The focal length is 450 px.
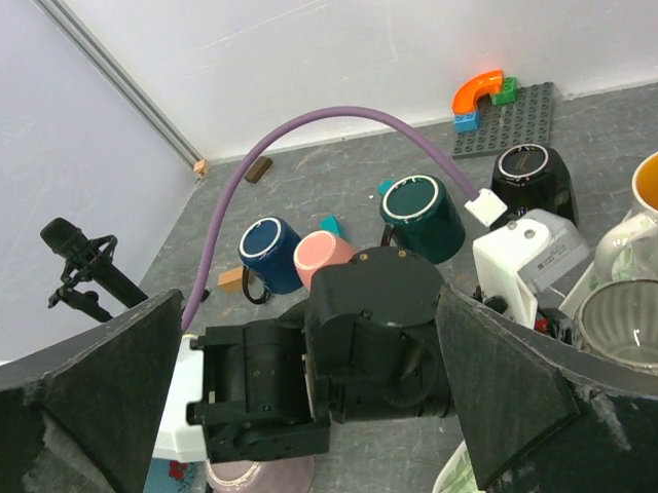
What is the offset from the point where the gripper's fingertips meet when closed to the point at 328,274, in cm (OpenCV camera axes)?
(0.6, -0.2, 8.5)

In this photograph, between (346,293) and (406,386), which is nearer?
(346,293)

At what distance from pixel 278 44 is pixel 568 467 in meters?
0.778

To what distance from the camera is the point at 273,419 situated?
0.250 meters

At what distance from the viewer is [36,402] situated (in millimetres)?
69

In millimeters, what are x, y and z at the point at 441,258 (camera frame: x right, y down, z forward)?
(140, 15, 559)

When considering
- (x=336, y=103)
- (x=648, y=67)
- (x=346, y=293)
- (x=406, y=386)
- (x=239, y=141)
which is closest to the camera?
(x=346, y=293)

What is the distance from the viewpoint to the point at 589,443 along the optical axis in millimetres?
69

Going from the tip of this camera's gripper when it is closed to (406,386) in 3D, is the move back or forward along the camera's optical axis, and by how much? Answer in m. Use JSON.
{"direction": "forward", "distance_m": 0.110}

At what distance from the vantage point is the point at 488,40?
632 millimetres

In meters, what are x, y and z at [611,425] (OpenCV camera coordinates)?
(0.040, 0.025, 0.064)

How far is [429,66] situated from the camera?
0.691m

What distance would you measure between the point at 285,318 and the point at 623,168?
0.453 m

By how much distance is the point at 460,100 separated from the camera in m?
0.664

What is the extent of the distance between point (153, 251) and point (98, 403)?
0.949 metres

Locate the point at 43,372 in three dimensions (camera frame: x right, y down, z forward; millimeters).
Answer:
(-51, 23, 77)

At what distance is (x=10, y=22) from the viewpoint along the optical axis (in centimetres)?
74.4

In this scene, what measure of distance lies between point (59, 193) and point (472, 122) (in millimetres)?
731

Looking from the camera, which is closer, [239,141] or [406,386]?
[406,386]

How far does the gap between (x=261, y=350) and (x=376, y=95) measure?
600 millimetres

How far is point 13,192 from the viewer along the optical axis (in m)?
0.742

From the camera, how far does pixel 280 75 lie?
0.792 metres

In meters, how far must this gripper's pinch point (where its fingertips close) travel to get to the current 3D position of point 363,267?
0.093

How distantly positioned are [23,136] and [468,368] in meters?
0.885

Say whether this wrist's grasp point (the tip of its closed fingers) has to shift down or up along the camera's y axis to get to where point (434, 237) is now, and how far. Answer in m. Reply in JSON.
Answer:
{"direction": "up", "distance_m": 0.028}

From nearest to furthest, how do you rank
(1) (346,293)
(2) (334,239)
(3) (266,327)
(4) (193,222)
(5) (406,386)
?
1. (1) (346,293)
2. (5) (406,386)
3. (3) (266,327)
4. (2) (334,239)
5. (4) (193,222)

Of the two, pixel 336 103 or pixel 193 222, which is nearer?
pixel 336 103
